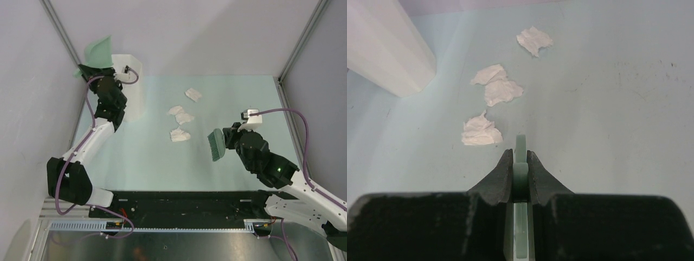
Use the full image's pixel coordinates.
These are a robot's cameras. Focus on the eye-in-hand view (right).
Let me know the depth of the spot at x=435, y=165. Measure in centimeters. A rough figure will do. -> 47 centimeters.
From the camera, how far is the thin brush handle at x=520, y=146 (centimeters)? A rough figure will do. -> 14 centimeters.
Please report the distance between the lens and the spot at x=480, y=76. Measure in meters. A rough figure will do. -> 0.54 meters.
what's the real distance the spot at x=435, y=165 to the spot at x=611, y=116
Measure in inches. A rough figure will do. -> 15 inches.
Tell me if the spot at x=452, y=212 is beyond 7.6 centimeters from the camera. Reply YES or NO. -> NO.
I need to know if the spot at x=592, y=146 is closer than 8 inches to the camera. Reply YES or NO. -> NO.
